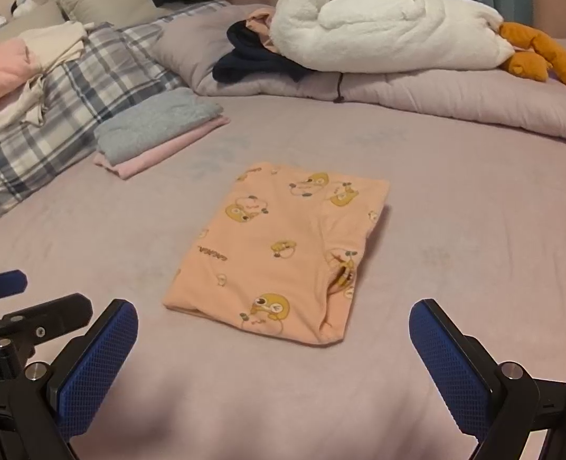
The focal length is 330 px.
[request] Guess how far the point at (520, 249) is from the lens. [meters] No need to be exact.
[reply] Around 0.26 m.
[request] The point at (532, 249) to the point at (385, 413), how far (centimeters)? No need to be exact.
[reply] That's roughly 22 cm.
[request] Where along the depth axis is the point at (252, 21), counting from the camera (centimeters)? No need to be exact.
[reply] It's roughly 58 cm from the lens.
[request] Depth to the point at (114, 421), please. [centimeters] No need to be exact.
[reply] It's 20 cm away.
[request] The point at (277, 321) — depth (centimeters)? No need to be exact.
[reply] It's about 25 cm away.
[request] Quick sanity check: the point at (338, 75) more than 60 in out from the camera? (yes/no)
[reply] no
